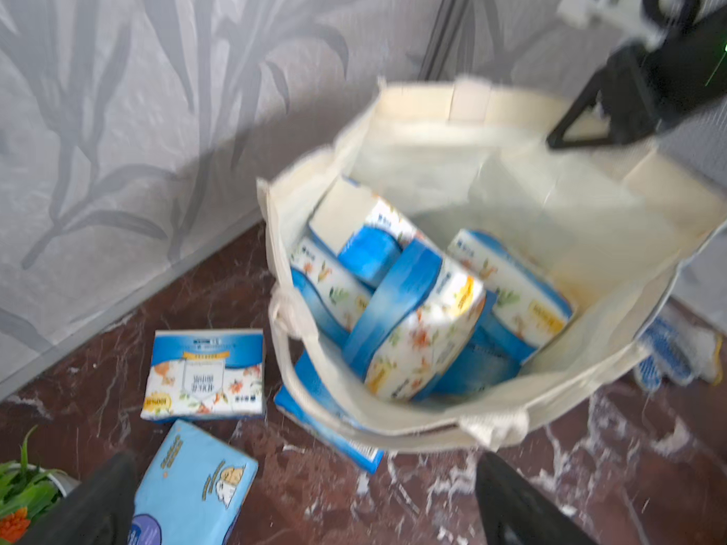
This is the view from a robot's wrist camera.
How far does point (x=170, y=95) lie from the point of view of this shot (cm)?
36.0 cm
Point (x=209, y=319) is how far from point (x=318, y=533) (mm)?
285 mm
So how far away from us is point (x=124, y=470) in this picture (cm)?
8.1 cm
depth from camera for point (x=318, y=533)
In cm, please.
39.2 cm
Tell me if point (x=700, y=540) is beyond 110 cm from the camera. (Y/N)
N
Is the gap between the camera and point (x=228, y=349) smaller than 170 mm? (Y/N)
N
